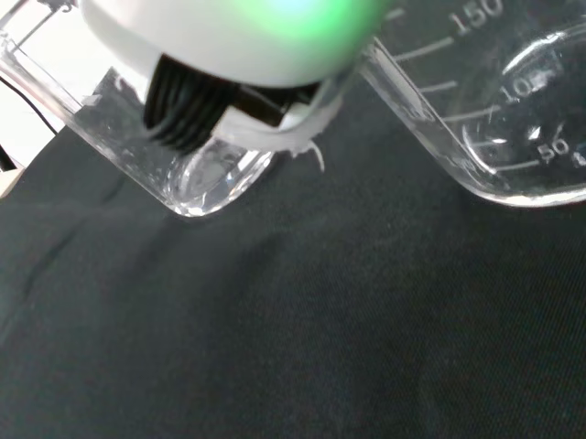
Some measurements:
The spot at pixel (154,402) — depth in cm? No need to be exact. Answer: That's 17 centimeters.
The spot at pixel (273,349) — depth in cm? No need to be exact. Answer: That's 15 centimeters.
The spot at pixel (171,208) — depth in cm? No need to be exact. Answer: That's 24 centimeters.
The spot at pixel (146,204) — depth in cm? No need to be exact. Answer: That's 27 centimeters.
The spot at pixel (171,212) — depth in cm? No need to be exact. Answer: That's 25 centimeters.
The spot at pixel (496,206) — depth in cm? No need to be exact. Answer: That's 14 centimeters.
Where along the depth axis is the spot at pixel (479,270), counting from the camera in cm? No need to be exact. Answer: Close to 13 centimeters.
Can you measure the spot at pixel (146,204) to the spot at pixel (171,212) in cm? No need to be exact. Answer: Estimated: 3 centimeters.
